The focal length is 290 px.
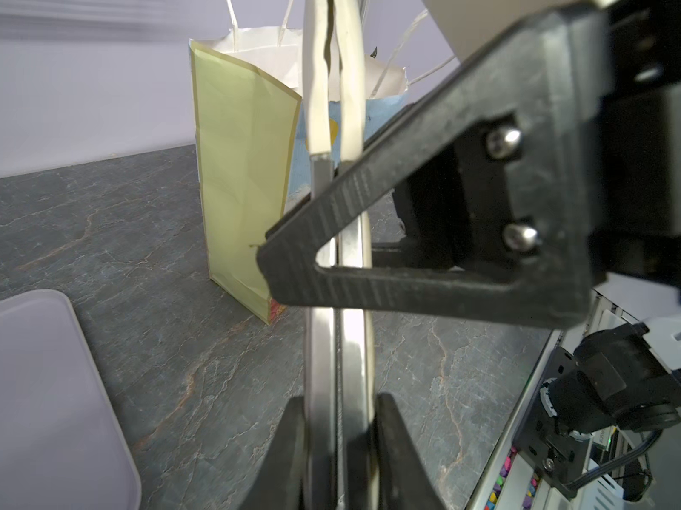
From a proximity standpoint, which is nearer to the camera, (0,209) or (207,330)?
(207,330)

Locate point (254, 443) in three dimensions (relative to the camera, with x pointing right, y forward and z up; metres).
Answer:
(-0.086, 0.287, -0.176)

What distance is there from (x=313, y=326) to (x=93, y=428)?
0.310 metres

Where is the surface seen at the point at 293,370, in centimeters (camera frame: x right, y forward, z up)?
(-5.6, 34.4, -12.9)

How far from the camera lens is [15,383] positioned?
26.7 centimetres

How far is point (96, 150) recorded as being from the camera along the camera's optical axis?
511 mm

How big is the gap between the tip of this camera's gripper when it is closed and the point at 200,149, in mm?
262

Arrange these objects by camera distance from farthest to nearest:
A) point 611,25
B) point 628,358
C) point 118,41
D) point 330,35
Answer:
1. point 118,41
2. point 628,358
3. point 330,35
4. point 611,25

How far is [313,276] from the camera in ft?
0.259

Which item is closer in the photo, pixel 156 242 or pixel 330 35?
pixel 330 35

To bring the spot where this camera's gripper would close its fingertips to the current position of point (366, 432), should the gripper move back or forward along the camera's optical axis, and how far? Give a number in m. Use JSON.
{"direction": "back", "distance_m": 0.018}

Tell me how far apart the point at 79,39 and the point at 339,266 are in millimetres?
611

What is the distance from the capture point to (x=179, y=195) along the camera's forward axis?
0.489 metres

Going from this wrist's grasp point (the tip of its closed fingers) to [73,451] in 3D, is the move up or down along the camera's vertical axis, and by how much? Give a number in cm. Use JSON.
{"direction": "down", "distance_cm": 11.0}

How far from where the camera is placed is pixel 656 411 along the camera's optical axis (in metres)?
0.280

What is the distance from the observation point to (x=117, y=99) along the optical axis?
0.496m

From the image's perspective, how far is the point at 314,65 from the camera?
0.090 meters

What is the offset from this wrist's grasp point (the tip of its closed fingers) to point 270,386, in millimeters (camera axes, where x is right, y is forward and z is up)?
(-77, 231, -89)

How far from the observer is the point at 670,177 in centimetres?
5.3

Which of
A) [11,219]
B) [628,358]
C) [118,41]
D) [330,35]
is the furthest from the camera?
[118,41]

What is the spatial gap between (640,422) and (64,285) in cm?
64.4

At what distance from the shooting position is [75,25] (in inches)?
16.37

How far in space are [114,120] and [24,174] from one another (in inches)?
6.15

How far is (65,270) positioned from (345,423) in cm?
44.7

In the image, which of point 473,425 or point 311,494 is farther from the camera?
point 473,425

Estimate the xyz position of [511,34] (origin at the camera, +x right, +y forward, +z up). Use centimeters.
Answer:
(3.2, 5.4, 3.9)

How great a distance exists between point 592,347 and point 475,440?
163mm
